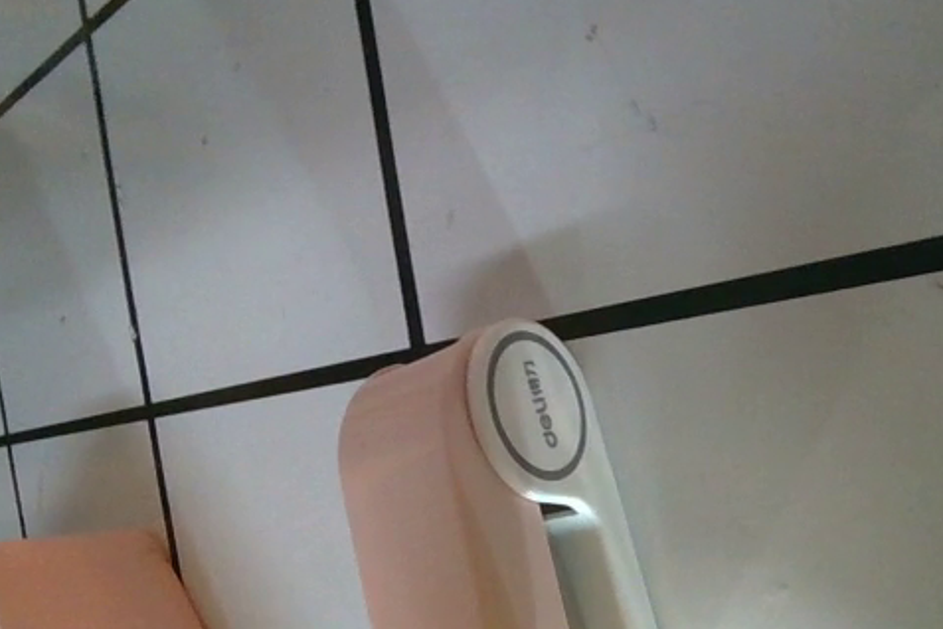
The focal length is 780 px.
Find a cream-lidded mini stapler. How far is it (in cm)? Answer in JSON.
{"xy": [475, 438], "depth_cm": 9.8}
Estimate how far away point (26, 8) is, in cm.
22.1
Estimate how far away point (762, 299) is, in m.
0.101
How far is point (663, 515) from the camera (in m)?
0.114
